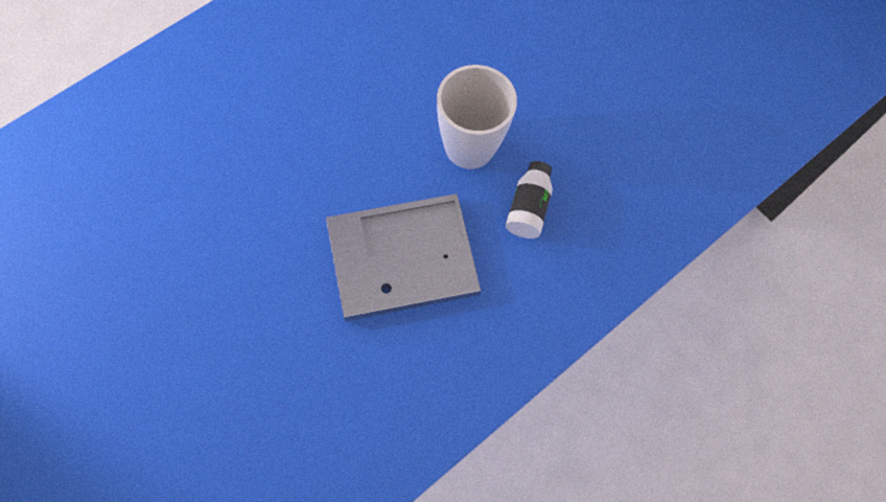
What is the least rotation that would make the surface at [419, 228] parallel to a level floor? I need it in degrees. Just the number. 0
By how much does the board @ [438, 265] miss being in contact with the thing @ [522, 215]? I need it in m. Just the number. 0.049
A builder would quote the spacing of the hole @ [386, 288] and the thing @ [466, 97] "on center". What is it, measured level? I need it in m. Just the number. 0.226
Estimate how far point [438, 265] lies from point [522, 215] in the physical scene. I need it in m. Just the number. 0.118
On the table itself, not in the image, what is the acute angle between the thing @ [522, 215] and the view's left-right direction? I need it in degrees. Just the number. 73
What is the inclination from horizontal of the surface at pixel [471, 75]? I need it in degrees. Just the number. 87
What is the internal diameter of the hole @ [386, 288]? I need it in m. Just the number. 0.013
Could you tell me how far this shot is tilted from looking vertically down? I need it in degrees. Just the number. 21
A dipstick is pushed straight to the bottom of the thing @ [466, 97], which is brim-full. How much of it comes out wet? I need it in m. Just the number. 0.114
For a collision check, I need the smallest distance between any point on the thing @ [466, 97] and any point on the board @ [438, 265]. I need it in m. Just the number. 0.042
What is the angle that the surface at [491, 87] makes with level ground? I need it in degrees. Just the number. 85
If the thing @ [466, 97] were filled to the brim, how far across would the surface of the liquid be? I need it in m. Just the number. 0.085
